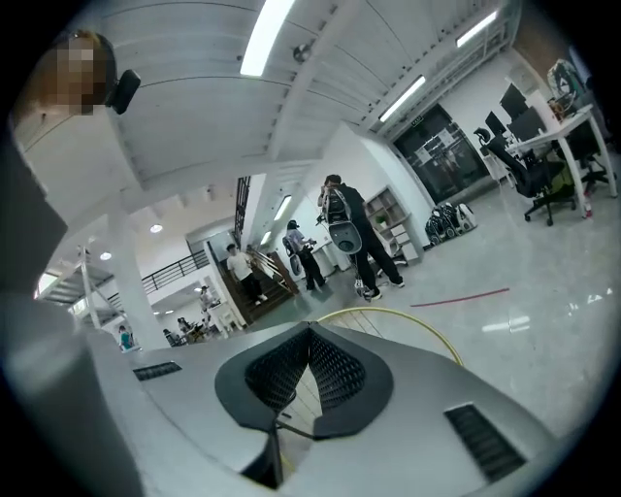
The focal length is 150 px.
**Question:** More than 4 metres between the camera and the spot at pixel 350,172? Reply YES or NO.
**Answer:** NO

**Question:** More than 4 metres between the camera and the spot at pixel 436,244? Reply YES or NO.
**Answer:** NO

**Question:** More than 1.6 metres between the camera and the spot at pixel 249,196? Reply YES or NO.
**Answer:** YES

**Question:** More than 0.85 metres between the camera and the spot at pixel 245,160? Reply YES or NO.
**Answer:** YES

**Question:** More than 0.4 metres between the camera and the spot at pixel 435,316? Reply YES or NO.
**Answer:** YES

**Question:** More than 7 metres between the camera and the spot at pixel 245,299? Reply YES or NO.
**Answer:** NO

